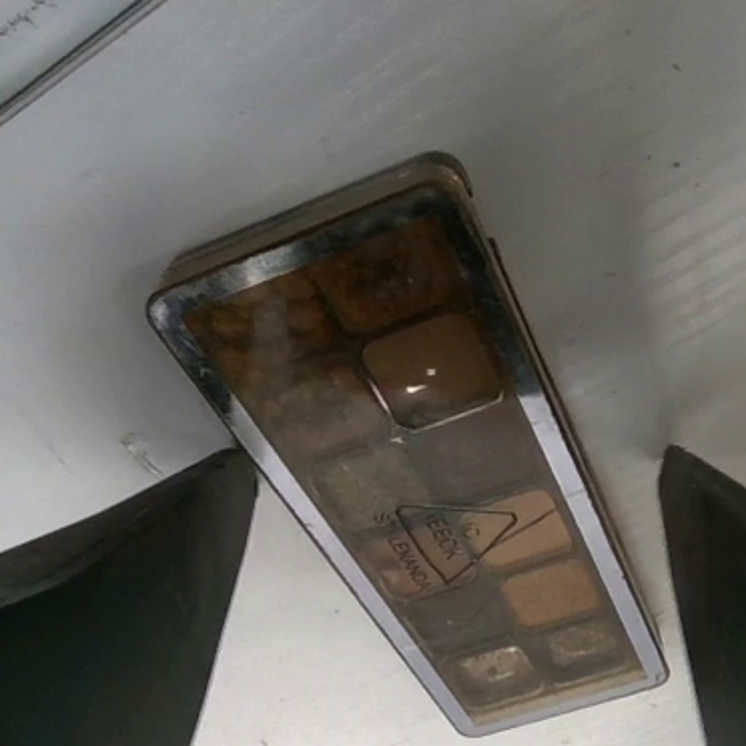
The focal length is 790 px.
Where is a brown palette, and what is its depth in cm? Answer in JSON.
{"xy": [418, 432], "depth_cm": 13.8}
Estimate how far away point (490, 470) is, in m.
0.14
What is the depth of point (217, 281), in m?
0.12
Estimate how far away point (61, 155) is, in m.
0.12
